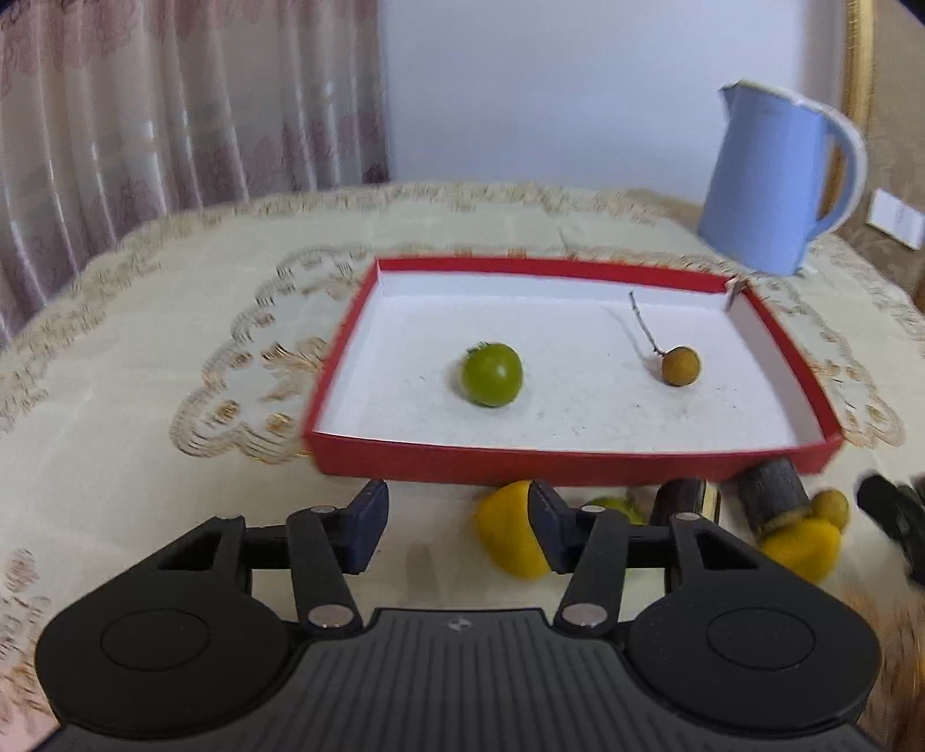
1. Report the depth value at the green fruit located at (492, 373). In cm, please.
About 23.5 centimetres
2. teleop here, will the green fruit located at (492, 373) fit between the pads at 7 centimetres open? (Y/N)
Y
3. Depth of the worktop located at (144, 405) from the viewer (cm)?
About 25.4 centimetres
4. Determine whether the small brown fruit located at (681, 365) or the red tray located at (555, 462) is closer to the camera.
The red tray
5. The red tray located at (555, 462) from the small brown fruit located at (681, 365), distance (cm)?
About 12.8 centimetres
